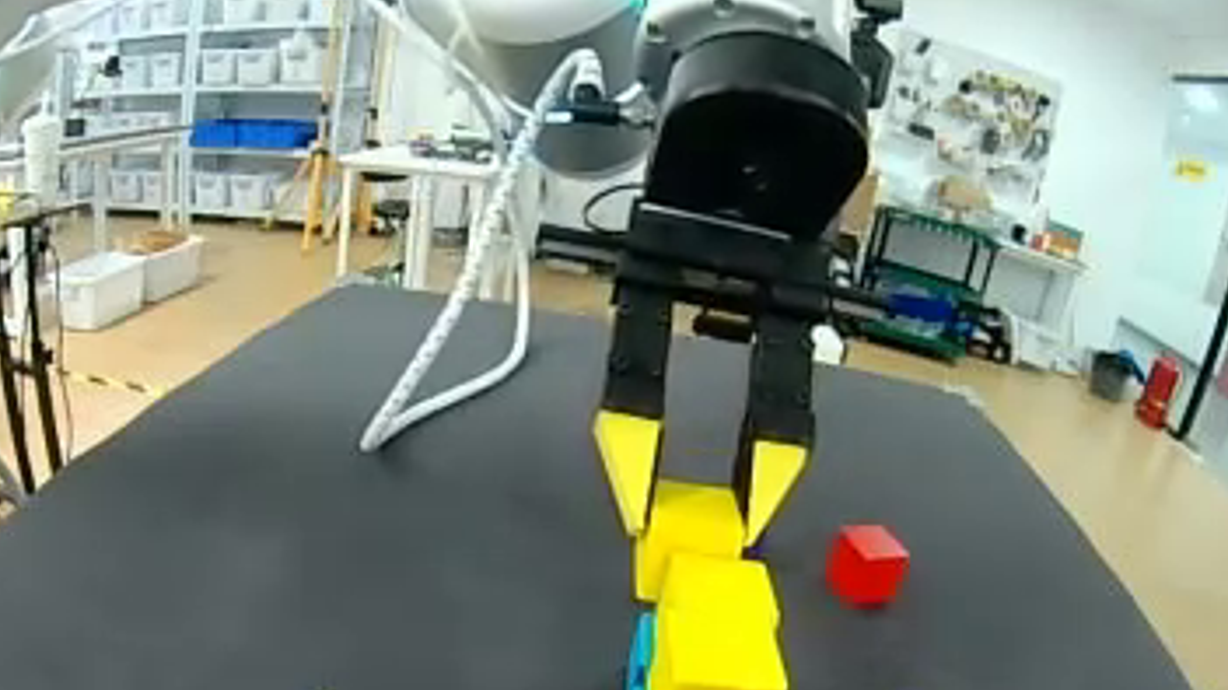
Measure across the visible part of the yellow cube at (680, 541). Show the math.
True size ≈ 3.4 cm
Endpoints: (638, 541), (743, 541)
Size in the image = 743 − 638 = 105 px
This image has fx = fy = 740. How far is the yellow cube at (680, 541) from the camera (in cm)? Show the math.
Depth = focal length × true size / size in the image = 740 × 3.4 / 105 = 24.0 cm
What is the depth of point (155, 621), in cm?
26.2
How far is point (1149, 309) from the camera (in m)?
4.05
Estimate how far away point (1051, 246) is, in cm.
411.1
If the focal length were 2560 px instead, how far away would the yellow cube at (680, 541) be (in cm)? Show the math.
Depth = focal length × true size / size in the image = 2560 × 3.4 / 105 = 82.9 cm
